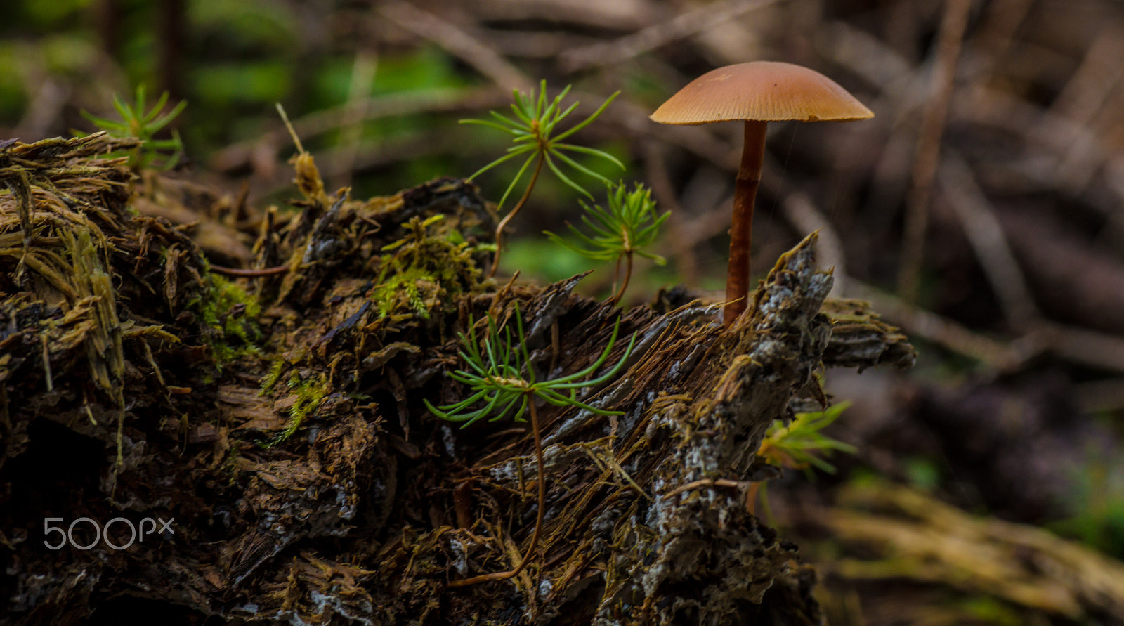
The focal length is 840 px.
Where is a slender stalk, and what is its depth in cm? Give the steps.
Pixel: (745, 220)
Edges: (728, 326), (756, 121)
Apparent span = sqrt((756 - 728)^2 + (326 - 121)^2) = 207 px
True span ≈ 4.2 cm
Depth = focal length * true span / apparent span = 840 * 4.2 / 207 = 17.0 cm
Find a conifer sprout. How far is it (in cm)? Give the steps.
Pixel: (518, 393)
Edges: (494, 578), (518, 305)
Apparent span = sqrt((518 - 494)^2 + (578 - 305)^2) = 274 px
True span ≈ 5.0 cm
Depth = focal length * true span / apparent span = 840 * 5.0 / 274 = 15.3 cm
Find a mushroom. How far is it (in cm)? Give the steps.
Pixel: (756, 110)
Edges: (723, 324), (773, 61)
Apparent span = sqrt((773 - 723)^2 + (324 - 61)^2) = 268 px
True span ≈ 4.9 cm
Depth = focal length * true span / apparent span = 840 * 4.9 / 268 = 15.4 cm
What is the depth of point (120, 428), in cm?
14.4
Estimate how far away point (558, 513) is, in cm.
16.7
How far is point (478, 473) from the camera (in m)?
0.173
